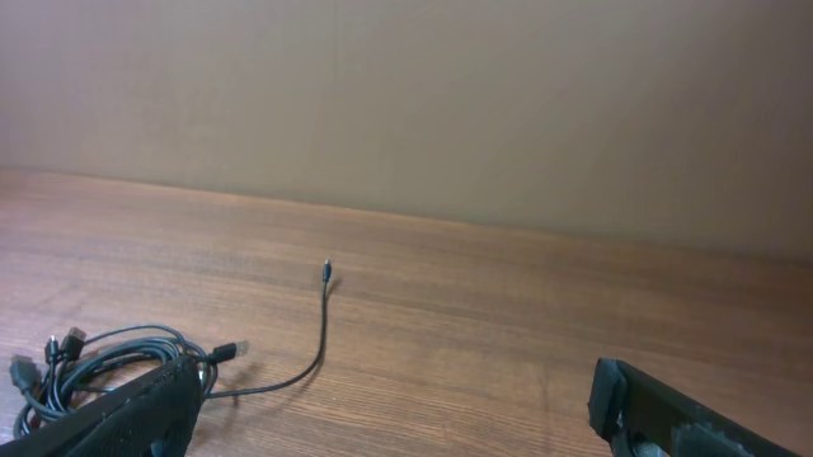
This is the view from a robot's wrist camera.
gripper lateral delta to the plug located at (23, 370) = left 28.3 cm
the plug located at (23, 370) approach depth from the gripper tips = 15.9 cm
